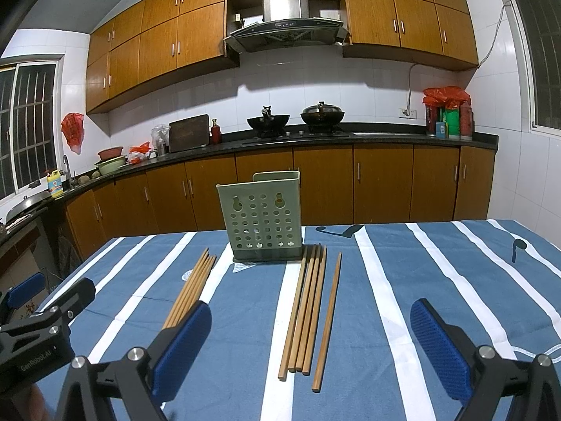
Operator: Not the length, the width: how wide is the perforated utensil holder at (262, 209)?
A: 130 mm B: 213 mm
Robot: A
Operator: What's the distance to the chopstick at (323, 260) from the camera position?
A: 408 mm B: 576 mm C: 815 mm
Robot: A
Operator: Order the perforated utensil holder at (262, 209) and the stick at (316, 384) by distance to the camera: which is closest?
A: the perforated utensil holder B: the stick
Robot: B
Operator: For the log: distance between the stick at (316, 384) and the chopstick at (323, 260)?
A: 332 mm B: 478 mm C: 160 mm D: 230 mm
Robot: D
